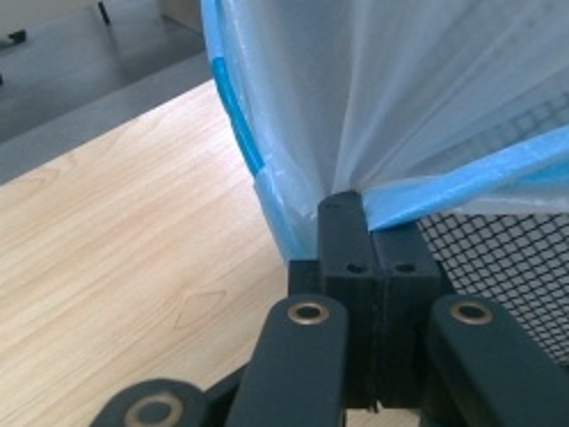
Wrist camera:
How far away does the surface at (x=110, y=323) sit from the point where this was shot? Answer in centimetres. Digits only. 25.8
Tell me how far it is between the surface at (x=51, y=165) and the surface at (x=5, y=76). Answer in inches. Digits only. 66.0
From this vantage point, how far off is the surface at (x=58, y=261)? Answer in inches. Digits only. 11.5
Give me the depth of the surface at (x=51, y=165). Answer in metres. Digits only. 0.360
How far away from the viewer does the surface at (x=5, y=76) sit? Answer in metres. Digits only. 1.762
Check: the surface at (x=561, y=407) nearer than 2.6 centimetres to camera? No.
